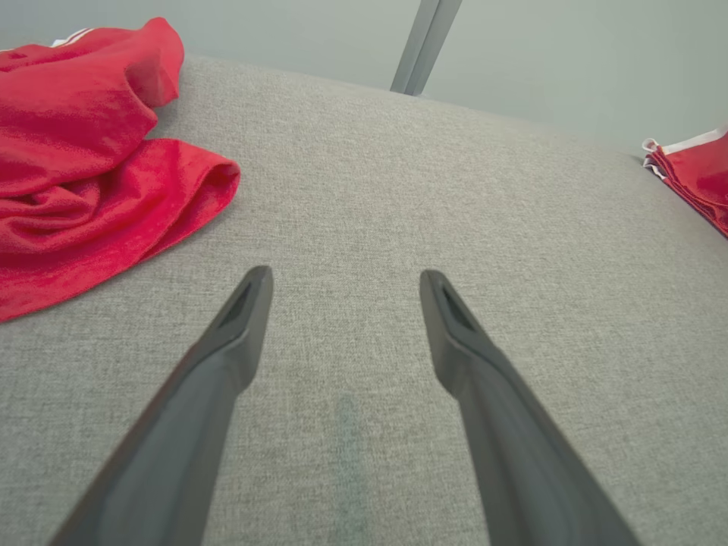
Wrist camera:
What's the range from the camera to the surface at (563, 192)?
~305 mm

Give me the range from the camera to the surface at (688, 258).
~307 mm

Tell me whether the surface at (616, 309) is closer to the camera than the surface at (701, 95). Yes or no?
yes

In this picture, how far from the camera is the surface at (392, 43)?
~611 mm

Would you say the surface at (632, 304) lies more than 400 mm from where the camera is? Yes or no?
no

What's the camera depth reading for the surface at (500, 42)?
~655 mm

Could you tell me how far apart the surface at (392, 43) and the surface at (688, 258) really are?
~527 mm

